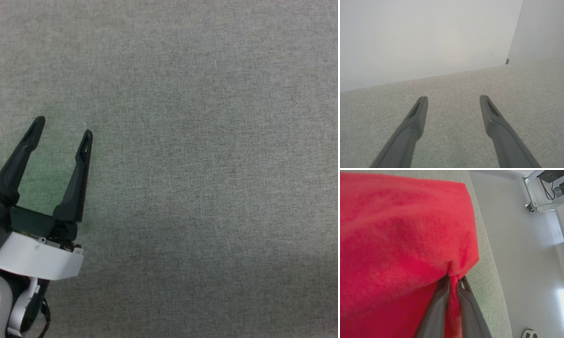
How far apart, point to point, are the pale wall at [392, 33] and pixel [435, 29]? Roughly 14.0 cm.
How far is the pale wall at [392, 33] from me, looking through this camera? Roughly 40.2 cm.
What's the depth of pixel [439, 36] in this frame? Roughly 46.6 cm.
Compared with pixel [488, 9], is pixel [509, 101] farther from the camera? Nope.
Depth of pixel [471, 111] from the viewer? Roughly 21.3 cm.
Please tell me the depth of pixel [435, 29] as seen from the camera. Roughly 44.7 cm.
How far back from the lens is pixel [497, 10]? Roughly 49.6 cm.
